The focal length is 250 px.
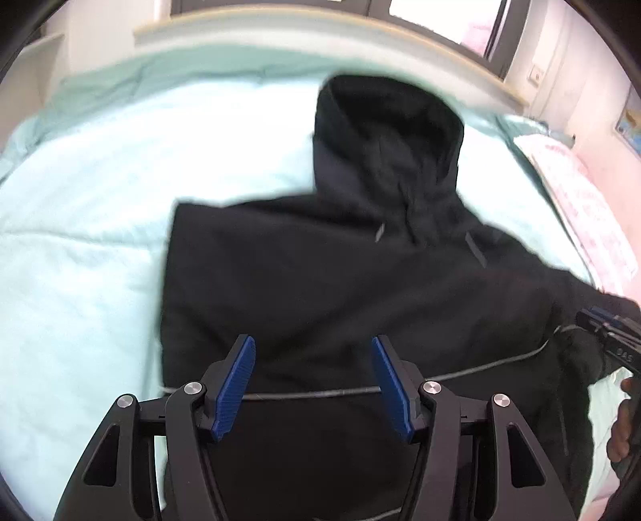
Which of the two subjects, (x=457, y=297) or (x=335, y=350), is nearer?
(x=335, y=350)

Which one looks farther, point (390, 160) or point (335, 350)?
point (390, 160)

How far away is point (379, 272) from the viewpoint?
22.5 centimetres

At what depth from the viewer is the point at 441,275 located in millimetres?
241

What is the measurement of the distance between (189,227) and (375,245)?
0.180 m

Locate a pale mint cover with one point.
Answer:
[80,200]

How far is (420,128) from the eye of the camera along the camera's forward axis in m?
0.359

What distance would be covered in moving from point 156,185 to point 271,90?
0.389 metres

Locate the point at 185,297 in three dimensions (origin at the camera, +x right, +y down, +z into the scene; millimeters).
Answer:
(-104, 19, 178)

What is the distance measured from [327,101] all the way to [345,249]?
238 mm

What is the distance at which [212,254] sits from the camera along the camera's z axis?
201mm

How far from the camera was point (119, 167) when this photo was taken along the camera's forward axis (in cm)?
26.5

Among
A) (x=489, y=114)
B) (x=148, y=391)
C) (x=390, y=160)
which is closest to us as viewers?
(x=148, y=391)

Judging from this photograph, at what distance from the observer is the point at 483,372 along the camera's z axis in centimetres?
19.9

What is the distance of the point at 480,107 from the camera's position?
626mm

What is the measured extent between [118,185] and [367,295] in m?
0.348

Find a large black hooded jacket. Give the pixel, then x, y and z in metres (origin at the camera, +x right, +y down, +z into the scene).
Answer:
(341, 273), at (0.022, 0.000, 0.216)

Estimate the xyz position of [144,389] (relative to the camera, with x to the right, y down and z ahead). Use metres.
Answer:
(-0.134, 0.090, 0.144)

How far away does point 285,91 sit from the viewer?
0.465 meters
